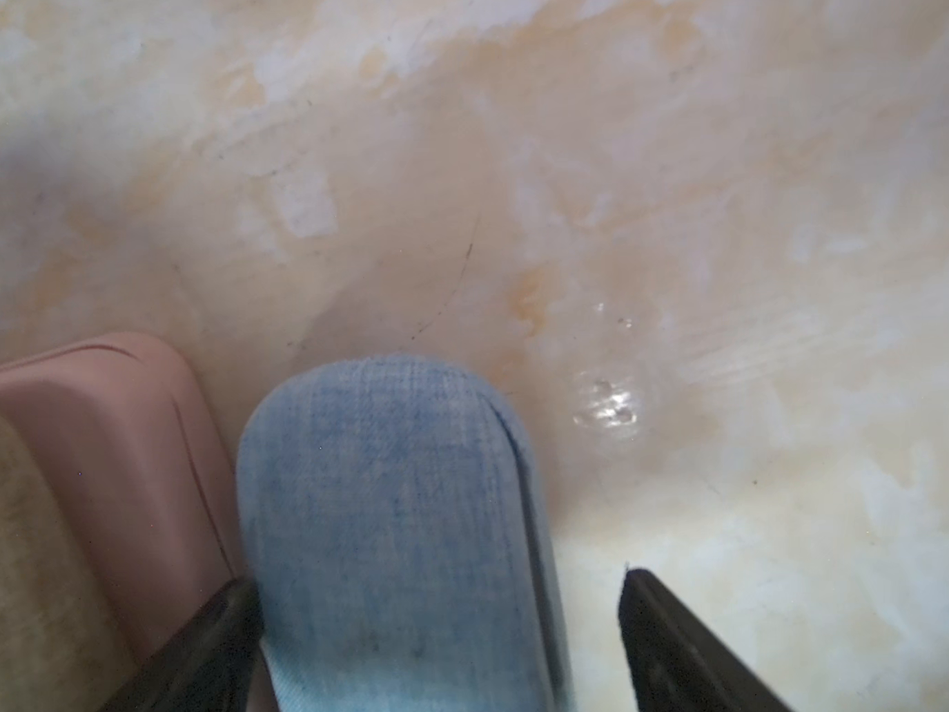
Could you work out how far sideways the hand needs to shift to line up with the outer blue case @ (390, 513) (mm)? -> That's 11 millimetres left.
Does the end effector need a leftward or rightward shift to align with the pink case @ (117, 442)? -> Left.
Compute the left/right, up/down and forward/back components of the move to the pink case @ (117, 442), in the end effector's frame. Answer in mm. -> You'd move 63 millimetres left, 33 millimetres up and 8 millimetres forward.
